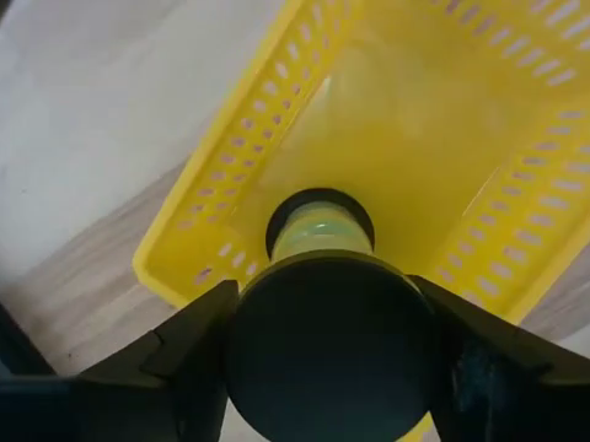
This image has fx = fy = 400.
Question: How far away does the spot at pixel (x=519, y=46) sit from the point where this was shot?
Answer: 153 millimeters

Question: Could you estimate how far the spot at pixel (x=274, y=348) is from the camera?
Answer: 73 millimeters

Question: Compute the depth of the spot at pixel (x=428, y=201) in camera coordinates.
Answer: 174 millimeters

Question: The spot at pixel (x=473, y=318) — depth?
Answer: 79 millimeters

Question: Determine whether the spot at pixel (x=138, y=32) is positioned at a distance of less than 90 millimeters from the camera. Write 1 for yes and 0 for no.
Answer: 0

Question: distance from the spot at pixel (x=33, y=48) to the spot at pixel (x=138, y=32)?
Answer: 50 millimeters

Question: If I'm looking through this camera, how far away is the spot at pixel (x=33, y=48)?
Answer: 177 millimeters

